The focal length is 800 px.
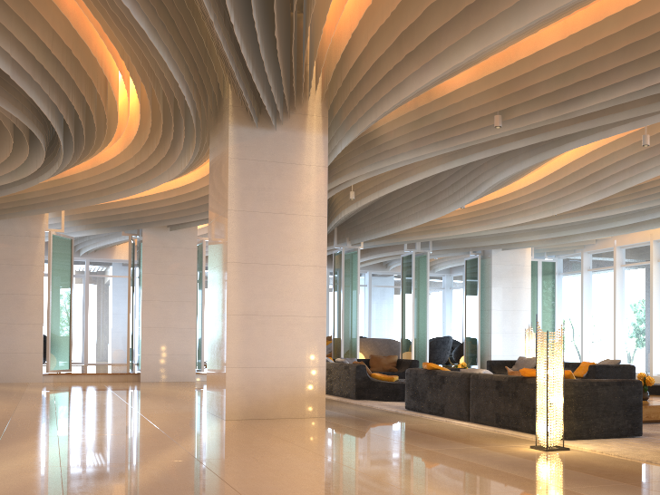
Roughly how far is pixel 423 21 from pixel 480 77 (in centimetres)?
193

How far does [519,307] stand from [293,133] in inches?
529

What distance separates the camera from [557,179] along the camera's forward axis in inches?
560

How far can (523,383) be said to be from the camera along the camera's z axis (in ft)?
26.5

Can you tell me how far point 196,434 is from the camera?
7942 mm

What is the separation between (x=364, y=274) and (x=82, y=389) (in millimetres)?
14669

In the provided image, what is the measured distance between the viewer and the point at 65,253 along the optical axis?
62.9ft

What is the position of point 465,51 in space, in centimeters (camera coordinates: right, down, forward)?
(123, -176, 742)

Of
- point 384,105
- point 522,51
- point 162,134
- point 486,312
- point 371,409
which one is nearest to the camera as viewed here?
point 522,51

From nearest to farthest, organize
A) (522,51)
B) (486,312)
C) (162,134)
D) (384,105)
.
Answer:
(522,51)
(384,105)
(162,134)
(486,312)

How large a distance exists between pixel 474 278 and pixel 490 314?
114 centimetres

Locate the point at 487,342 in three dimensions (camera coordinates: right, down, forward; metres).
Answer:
(4.31, 2.59, 21.72)

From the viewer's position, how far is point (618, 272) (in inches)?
809

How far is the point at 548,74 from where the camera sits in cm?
865

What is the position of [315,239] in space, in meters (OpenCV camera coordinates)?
(-0.18, -0.09, 10.05)

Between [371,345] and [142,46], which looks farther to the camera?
[371,345]

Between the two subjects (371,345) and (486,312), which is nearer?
(486,312)

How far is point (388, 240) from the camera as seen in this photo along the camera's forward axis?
20.6 m

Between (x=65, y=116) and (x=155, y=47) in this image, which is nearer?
(x=155, y=47)

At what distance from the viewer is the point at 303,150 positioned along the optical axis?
10.1m

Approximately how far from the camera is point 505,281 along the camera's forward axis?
21.8 m

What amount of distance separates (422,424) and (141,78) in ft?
16.5

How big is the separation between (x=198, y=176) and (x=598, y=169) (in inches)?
278
